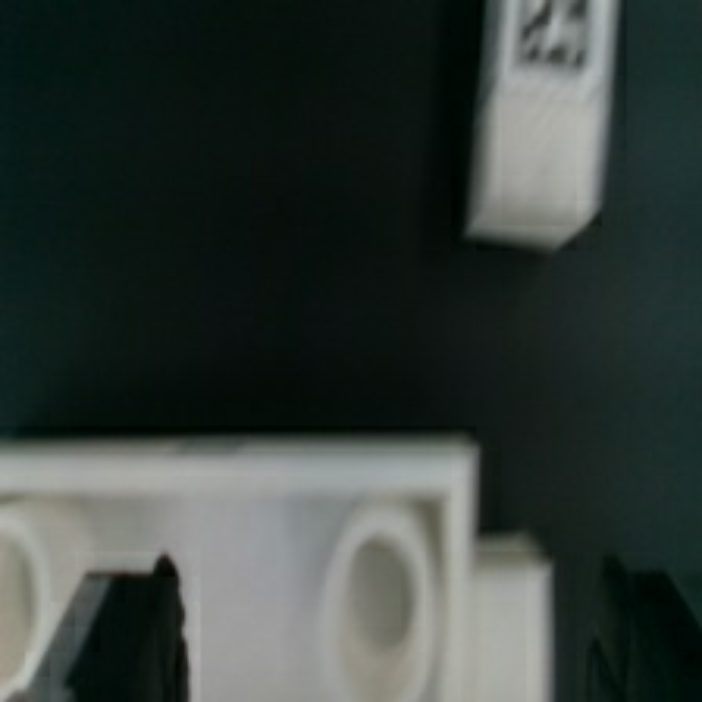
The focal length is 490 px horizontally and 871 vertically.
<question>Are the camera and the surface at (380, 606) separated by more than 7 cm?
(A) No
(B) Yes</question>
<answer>(B) Yes</answer>
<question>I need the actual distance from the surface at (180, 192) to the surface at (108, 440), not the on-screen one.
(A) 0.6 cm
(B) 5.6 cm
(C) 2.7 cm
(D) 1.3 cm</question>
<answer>(B) 5.6 cm</answer>
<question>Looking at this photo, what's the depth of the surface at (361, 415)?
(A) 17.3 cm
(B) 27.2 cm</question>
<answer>(A) 17.3 cm</answer>
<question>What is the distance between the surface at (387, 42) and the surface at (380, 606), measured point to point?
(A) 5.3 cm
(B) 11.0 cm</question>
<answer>(B) 11.0 cm</answer>
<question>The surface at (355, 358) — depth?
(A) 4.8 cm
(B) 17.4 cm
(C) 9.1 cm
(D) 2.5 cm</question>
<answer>(B) 17.4 cm</answer>
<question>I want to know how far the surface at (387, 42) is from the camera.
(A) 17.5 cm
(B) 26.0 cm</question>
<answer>(A) 17.5 cm</answer>
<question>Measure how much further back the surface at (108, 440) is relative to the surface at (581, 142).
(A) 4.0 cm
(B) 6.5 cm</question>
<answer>(A) 4.0 cm</answer>
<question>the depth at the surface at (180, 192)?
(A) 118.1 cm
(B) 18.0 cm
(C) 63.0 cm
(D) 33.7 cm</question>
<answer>(B) 18.0 cm</answer>
